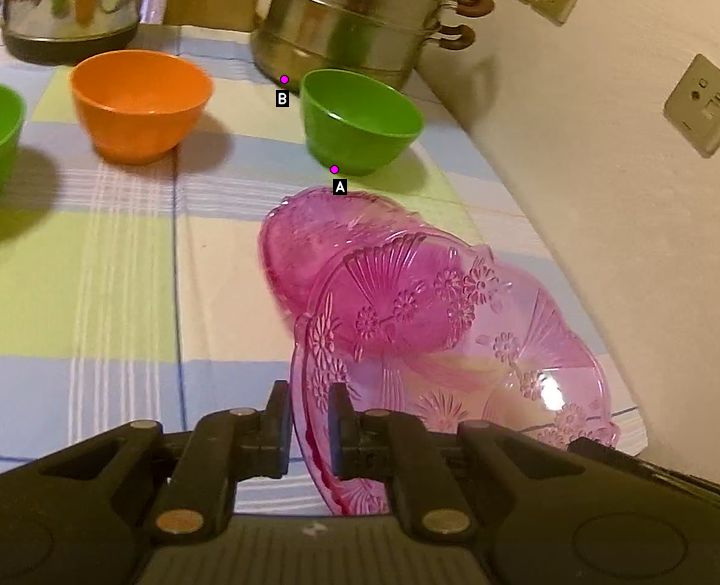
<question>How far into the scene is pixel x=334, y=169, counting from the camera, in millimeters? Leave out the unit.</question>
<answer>505</answer>
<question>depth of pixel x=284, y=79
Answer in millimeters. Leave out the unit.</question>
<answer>578</answer>
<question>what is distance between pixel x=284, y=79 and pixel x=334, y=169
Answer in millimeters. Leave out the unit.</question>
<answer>188</answer>
